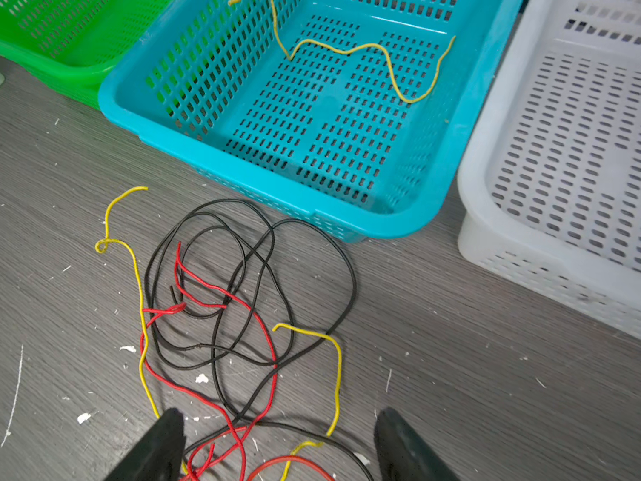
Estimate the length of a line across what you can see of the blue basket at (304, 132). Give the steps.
Physical size ≈ 24.3 cm
Edge pixels: (110, 120), (475, 120)
Size in the image = 475 − 110 = 365 px
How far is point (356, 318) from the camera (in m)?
0.24
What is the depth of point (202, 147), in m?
0.19
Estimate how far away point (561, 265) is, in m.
0.14
